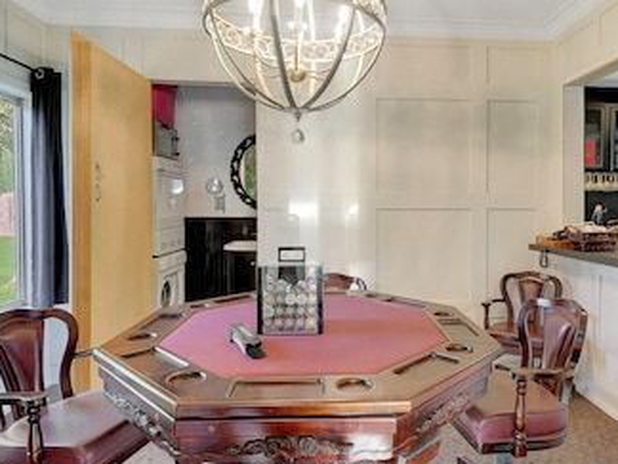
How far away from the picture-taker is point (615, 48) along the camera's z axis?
9.37ft

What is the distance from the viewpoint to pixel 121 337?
6.46 ft

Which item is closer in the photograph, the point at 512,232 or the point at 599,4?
the point at 599,4

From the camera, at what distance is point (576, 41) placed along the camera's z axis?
3.31m

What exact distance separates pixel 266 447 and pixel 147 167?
284 cm

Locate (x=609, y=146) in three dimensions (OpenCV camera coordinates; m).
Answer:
(2.95, -0.84, 4.51)

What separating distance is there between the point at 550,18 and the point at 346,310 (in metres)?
2.78

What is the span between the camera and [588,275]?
3.23m

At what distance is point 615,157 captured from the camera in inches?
177

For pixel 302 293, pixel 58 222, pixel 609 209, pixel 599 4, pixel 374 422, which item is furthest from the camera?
pixel 609 209

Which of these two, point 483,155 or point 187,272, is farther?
point 187,272

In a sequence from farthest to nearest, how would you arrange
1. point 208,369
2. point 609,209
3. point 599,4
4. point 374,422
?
point 609,209 > point 599,4 > point 208,369 > point 374,422

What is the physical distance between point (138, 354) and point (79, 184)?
154 centimetres

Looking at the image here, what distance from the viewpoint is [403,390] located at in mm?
1360

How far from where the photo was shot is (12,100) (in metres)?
3.60

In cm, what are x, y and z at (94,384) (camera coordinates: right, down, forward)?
(-138, 100, 349)

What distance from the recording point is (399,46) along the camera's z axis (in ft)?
12.1

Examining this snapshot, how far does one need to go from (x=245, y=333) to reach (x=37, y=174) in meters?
2.46

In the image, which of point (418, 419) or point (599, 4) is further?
point (599, 4)

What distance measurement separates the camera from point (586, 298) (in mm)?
3276

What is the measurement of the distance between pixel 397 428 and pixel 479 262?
274 cm

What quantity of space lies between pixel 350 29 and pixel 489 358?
128cm

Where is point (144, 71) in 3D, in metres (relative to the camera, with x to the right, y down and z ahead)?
(-1.19, -1.19, 3.76)
